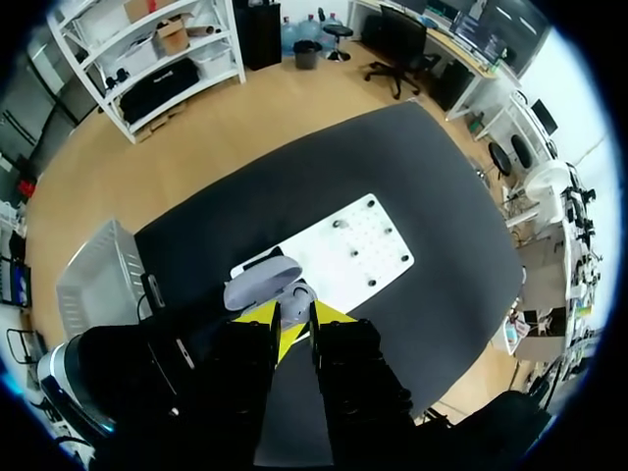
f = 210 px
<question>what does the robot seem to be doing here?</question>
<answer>it seems to be handling a rounded grey object over a white board with small pegs on it.</answer>
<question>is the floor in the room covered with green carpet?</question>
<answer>no, it's a smooth tan floor</answer>
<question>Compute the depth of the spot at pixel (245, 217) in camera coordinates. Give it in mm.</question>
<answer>369</answer>
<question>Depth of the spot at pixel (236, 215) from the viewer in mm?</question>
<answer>369</answer>
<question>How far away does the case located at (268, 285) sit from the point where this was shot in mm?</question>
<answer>108</answer>
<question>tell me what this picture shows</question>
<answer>a fisheye view from a gripper with yellow-tipped fingers over a black table with a white pegged board, in a workroom with shelves, desks and a white basket.</answer>
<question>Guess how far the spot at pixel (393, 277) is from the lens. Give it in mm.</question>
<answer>340</answer>
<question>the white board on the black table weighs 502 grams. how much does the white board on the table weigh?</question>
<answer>the white board weighs 502 grams.</answer>
